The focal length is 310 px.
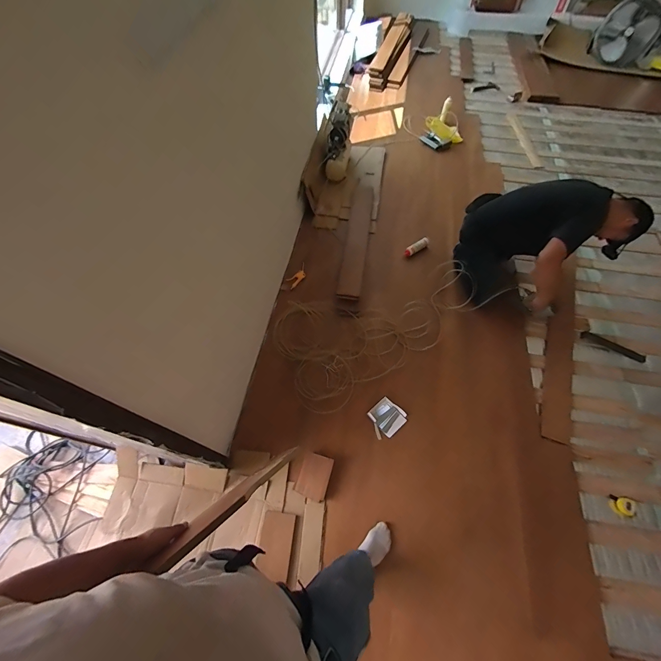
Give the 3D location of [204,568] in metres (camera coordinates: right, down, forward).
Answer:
(-0.213, 0.402, 0.528)

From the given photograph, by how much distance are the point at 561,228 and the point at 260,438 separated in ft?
5.62

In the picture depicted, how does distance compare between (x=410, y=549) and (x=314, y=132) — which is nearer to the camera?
(x=410, y=549)

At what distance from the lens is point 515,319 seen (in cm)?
165.3

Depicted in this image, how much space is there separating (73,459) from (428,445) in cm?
159.6

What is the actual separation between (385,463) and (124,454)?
1104mm

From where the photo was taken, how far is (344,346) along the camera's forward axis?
162.9 cm

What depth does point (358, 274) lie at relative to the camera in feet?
5.93

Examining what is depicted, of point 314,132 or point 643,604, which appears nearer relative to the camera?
point 643,604

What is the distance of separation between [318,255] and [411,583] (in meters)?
1.65

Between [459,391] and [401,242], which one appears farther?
[401,242]

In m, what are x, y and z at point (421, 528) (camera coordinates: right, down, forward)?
(0.376, 0.823, 1.295)

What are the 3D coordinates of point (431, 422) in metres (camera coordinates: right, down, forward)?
(0.498, 0.452, 1.543)

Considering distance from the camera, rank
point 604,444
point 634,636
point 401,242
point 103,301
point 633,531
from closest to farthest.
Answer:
1. point 103,301
2. point 634,636
3. point 633,531
4. point 604,444
5. point 401,242

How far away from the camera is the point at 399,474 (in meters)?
1.39

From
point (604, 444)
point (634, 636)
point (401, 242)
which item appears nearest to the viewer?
point (634, 636)

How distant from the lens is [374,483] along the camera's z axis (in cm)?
137.4

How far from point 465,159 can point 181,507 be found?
104.93 inches

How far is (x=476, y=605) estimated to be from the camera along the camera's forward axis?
3.824 feet

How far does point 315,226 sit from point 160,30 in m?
1.33

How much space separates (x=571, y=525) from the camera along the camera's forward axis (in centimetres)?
129.3

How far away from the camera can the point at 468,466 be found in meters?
1.40

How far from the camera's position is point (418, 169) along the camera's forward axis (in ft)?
7.46
